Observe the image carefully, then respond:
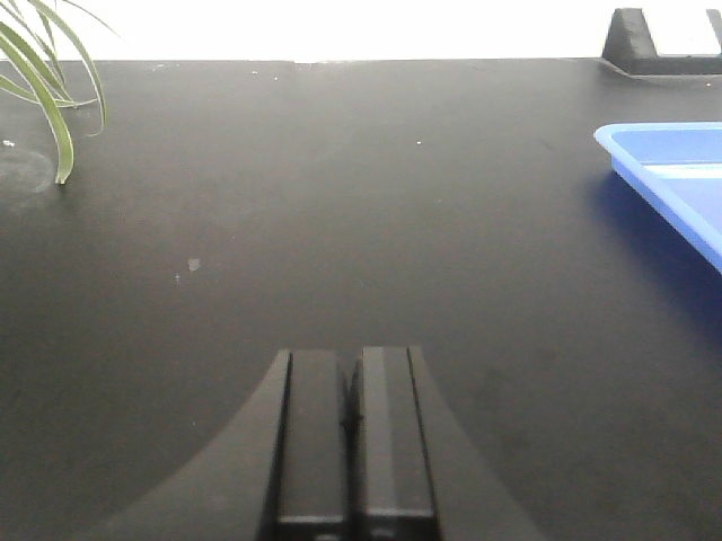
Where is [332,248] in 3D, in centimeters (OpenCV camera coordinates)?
(-1.2, 0.2, 39.4)

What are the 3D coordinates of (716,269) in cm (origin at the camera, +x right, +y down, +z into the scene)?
(24.6, 1.6, 37.5)

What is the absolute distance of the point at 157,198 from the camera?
45.2 centimetres

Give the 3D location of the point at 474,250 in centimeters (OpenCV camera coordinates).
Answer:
(8.9, 0.4, 39.4)

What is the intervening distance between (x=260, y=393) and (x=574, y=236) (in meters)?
0.363

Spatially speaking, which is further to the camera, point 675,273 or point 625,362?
point 675,273

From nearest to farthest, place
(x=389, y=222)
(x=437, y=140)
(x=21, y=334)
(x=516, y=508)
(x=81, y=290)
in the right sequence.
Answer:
(x=516, y=508), (x=21, y=334), (x=81, y=290), (x=389, y=222), (x=437, y=140)

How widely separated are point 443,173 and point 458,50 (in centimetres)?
38.1

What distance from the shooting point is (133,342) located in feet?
1.031

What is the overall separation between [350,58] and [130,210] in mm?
464

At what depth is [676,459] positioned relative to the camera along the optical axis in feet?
0.835

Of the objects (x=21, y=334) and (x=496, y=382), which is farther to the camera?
(x=21, y=334)

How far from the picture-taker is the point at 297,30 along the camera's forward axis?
0.770 metres

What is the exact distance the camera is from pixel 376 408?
0.093m

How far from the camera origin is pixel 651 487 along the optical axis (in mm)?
243

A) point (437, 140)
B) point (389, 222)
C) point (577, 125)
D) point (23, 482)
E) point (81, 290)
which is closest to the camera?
point (23, 482)

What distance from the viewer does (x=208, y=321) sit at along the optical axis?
0.329 m

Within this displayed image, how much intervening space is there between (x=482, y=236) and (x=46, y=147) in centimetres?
41.7

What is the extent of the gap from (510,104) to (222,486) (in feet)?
2.098

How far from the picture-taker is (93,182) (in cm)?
47.6

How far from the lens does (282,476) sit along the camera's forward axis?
80mm

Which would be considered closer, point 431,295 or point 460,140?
point 431,295

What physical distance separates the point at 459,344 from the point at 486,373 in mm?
24
